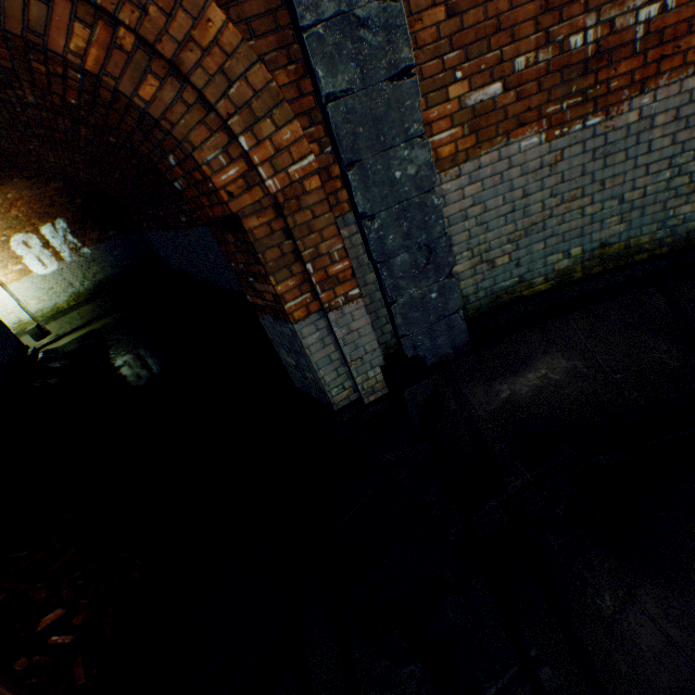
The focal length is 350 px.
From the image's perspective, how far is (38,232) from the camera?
1295 cm

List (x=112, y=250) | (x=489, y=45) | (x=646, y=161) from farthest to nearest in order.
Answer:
(x=112, y=250)
(x=646, y=161)
(x=489, y=45)

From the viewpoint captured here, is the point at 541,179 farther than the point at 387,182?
Yes

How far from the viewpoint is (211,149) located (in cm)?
234

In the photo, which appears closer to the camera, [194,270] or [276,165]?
[276,165]

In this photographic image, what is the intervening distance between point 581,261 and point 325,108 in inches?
111

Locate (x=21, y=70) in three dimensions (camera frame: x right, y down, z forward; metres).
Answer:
(-2.07, -1.76, 2.20)

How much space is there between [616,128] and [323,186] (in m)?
2.47

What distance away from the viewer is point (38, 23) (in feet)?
5.97

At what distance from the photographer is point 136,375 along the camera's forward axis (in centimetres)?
780

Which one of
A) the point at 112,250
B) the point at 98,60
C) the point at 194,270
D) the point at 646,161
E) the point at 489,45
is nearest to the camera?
the point at 98,60

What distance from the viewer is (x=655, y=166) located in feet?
9.82

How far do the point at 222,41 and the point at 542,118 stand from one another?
2418 mm

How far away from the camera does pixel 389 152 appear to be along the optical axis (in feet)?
8.29

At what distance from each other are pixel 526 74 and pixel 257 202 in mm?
2240

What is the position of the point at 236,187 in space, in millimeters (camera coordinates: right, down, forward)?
(-794, -1142, 2479)

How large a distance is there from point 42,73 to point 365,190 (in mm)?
2156

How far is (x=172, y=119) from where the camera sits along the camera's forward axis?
2.20 m

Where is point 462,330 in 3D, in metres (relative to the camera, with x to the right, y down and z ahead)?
(1.13, -0.17, 3.43)

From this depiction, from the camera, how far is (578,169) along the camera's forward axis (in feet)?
9.84

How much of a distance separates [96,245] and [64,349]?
18.4 feet

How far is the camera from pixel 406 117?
2.46 meters

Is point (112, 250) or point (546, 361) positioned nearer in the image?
point (546, 361)
